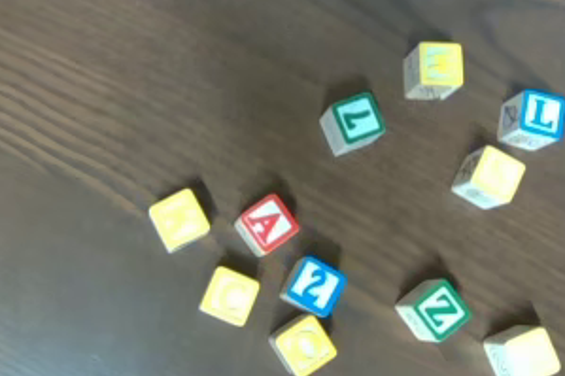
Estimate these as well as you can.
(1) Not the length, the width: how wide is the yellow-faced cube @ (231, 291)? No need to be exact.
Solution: 3 centimeters
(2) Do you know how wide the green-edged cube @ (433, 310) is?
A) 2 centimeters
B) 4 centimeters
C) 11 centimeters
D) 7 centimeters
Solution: B)
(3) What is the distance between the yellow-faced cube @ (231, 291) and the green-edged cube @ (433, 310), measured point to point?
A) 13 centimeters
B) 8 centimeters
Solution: A)
